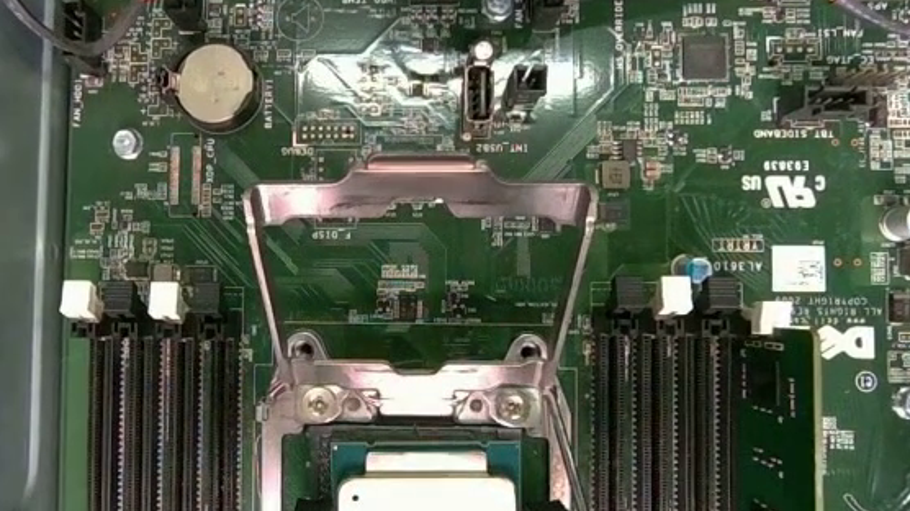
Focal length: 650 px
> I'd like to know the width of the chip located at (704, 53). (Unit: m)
0.011 meters
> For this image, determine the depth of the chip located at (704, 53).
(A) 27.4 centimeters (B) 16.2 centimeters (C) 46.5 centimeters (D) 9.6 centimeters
(B)
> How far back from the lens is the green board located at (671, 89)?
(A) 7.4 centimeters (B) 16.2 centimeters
(B)
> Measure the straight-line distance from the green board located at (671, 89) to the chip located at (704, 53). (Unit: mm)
12 millimeters
